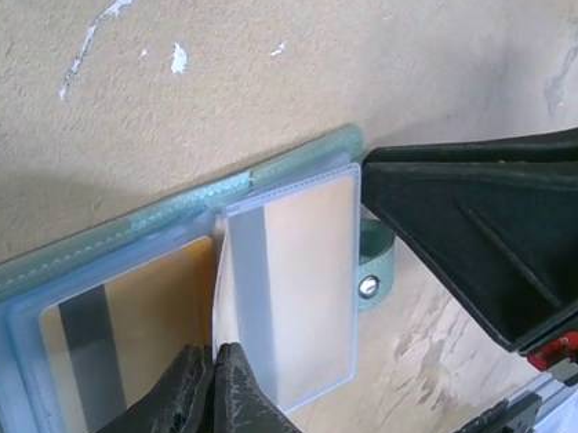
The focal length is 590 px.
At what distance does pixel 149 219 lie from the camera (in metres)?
0.161

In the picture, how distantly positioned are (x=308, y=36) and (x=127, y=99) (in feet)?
0.220

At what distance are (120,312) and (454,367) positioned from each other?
0.932ft

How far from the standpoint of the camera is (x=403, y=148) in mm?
221

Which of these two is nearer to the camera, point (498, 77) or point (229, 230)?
point (229, 230)

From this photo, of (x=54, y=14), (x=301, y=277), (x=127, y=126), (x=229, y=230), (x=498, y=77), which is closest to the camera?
(x=54, y=14)

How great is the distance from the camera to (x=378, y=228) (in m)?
0.243

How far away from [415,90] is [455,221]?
0.064m

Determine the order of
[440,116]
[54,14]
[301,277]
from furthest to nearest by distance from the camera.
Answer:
1. [440,116]
2. [301,277]
3. [54,14]

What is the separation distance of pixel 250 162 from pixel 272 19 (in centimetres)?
4.2

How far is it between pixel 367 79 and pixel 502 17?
9.9cm

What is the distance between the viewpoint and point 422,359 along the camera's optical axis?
345 mm

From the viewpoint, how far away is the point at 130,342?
0.170 meters

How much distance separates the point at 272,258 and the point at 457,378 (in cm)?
25.2

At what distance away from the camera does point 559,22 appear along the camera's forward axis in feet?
1.068

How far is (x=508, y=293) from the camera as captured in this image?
0.685ft

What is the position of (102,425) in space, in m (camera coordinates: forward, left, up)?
(0.173, 0.057, -0.063)

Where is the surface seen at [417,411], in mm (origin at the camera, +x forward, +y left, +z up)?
(370, -80, -122)

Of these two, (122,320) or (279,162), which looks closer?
(122,320)

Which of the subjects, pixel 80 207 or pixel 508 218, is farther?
pixel 508 218

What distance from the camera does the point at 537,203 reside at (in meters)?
0.194

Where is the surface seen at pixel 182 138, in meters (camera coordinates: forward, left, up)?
(0.163, 0.029, 0.021)

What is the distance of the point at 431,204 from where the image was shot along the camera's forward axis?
8.19 inches
